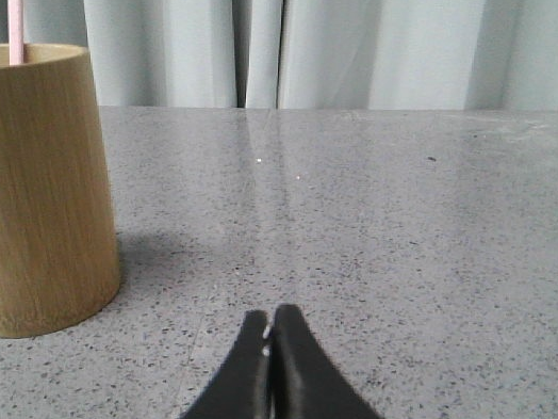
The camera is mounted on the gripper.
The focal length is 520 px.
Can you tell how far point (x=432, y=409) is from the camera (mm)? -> 215 mm.
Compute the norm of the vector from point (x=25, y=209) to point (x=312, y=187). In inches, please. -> 9.7 in.
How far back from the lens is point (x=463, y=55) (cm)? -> 62.7 cm.
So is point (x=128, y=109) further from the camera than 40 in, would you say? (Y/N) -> N.
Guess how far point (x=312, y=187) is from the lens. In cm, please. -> 43.2 cm.
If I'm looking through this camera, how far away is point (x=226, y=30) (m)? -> 0.640 m.
